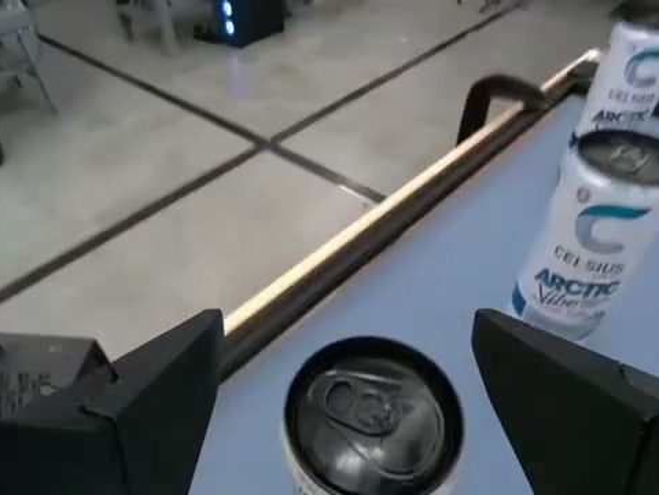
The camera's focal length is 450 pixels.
Would you say the spot at (622, 35) or the spot at (604, 190) is farther from the camera?
a. the spot at (604, 190) b. the spot at (622, 35)
b
I'm wondering how far the spot at (221, 216) is from the spot at (622, 35).
a. 0.807 meters b. 1.519 meters
b
Is the spot at (221, 216) located more distant from the camera compared to the spot at (383, 402)?
a. No b. Yes
b
So how far is the spot at (604, 190) from the spot at (383, 402)?
a. 0.114 meters b. 0.170 meters c. 0.076 meters d. 0.254 meters
b
